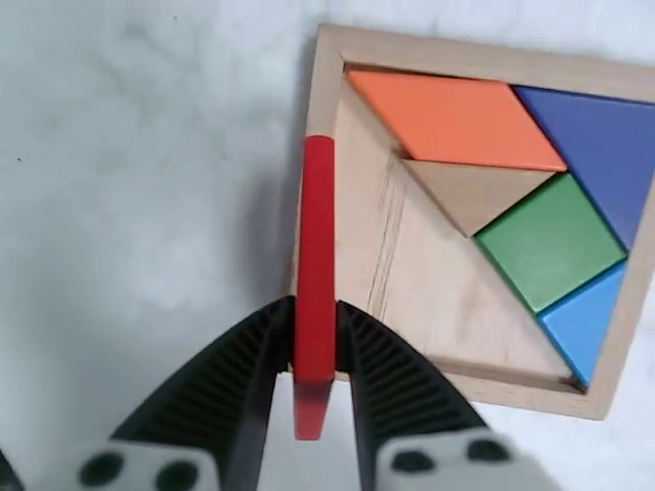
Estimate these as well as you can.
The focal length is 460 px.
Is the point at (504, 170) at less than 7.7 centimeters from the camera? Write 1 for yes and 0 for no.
0
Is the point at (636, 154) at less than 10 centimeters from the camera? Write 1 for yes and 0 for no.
0
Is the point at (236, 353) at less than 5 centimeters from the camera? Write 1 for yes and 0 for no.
0
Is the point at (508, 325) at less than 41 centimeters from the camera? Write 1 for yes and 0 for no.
1
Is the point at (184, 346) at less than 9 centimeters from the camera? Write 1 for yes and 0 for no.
0
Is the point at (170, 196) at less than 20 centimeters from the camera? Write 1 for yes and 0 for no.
1
